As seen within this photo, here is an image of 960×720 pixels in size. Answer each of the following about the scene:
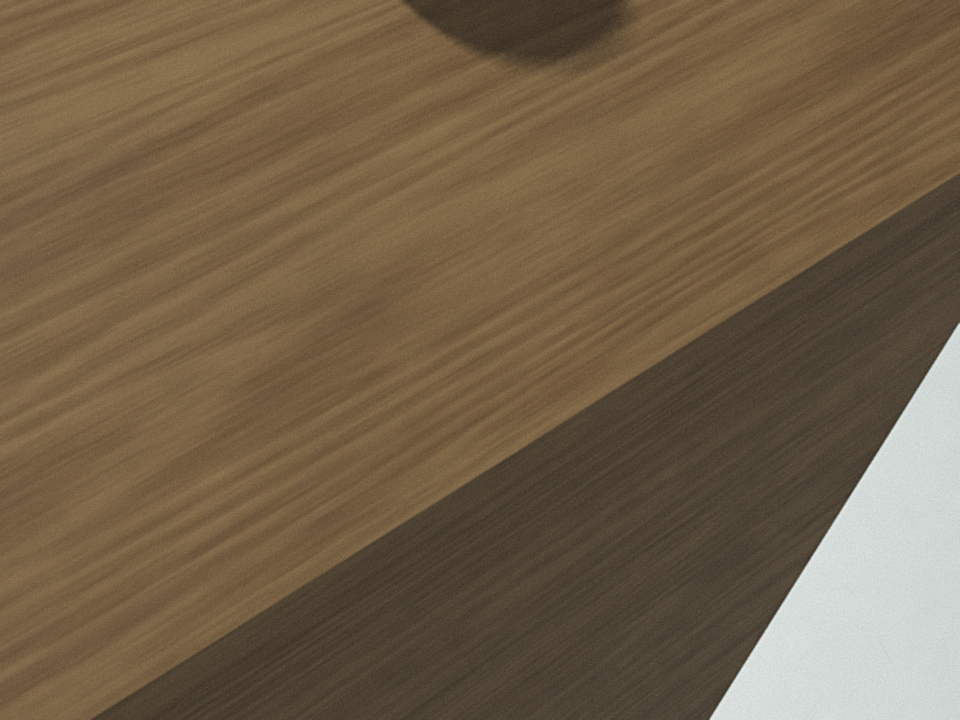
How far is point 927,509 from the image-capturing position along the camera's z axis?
2.48 metres

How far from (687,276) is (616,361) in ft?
0.11

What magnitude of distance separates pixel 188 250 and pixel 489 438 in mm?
76

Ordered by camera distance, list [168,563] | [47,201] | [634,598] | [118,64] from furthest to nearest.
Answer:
1. [634,598]
2. [118,64]
3. [47,201]
4. [168,563]

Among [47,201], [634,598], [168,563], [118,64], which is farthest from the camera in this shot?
[634,598]

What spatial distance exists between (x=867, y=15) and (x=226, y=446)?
236 mm

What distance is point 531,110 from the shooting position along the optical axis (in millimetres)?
506

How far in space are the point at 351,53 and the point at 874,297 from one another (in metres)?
0.15

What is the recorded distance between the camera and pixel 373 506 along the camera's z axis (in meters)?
0.42

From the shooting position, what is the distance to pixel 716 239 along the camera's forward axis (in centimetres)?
49.2

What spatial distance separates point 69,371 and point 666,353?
12.9 centimetres

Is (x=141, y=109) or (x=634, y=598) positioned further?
(x=634, y=598)

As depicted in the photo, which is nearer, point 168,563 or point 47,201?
point 168,563

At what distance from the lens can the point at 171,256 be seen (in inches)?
17.62

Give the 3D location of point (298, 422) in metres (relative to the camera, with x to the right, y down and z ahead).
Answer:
(-0.036, 0.013, 0.427)

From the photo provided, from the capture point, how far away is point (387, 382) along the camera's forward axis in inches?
17.31

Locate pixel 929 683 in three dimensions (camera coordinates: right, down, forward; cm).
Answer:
(48.9, 35.2, 232.0)

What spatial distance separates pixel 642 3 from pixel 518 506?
150 mm

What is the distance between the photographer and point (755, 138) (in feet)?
1.70

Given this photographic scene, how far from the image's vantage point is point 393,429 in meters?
0.43

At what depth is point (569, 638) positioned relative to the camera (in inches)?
22.69

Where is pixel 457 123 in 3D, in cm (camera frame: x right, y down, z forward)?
(-0.5, -5.5, 49.6)
